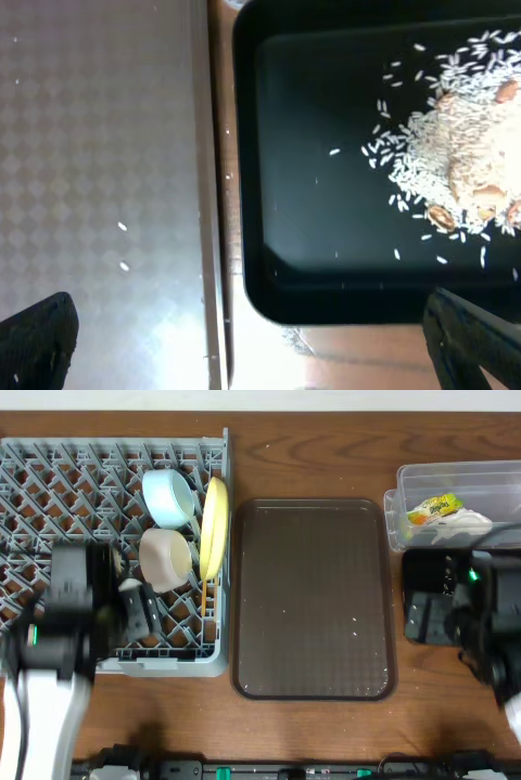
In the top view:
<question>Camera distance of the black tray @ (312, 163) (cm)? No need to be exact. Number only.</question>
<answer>23</answer>
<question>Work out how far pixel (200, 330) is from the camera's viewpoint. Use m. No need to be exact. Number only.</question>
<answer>0.24</answer>
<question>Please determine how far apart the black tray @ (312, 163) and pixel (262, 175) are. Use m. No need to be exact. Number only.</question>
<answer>0.03</answer>
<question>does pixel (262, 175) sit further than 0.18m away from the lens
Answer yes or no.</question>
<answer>yes</answer>
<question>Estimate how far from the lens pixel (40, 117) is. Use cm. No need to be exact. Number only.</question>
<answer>24</answer>
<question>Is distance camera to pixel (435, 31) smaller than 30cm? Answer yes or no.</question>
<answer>yes</answer>
